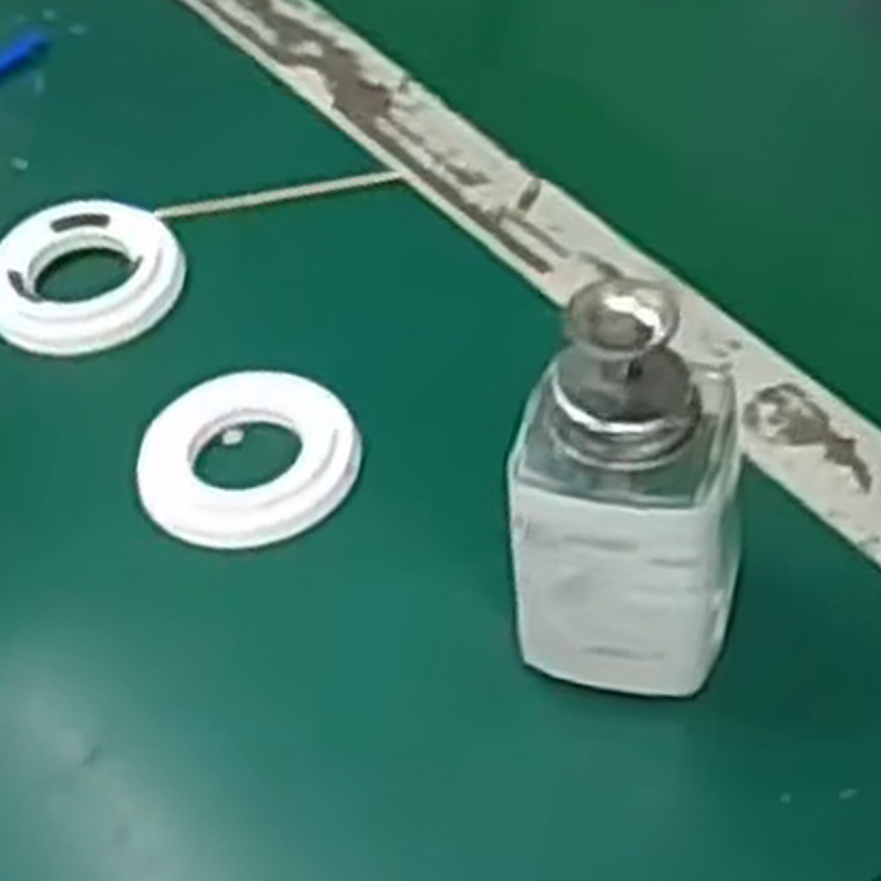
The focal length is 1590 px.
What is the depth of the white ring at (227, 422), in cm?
53.1
